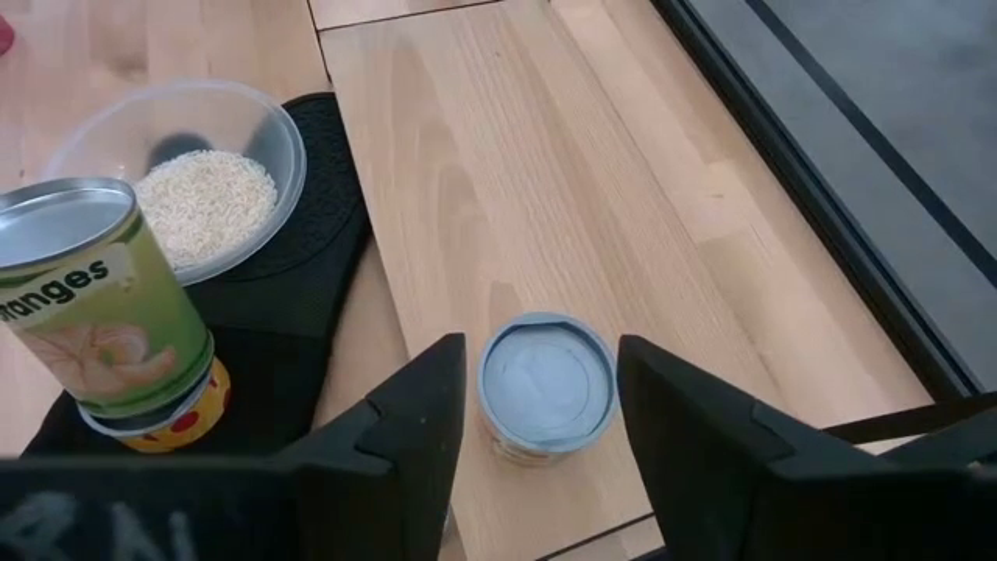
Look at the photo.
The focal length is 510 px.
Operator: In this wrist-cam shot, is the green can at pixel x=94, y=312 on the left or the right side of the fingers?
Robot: left
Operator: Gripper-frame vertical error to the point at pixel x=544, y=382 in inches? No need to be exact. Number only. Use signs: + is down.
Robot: +3
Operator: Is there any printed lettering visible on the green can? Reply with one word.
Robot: Yes
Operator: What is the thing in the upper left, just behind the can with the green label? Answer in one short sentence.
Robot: It is a clear plastic bowl with white, rice-like grains in it.
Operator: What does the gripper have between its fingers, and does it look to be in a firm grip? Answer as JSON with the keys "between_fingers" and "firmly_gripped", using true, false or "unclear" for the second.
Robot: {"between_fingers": "a small round container with a grey-blue top", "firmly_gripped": "unclear"}
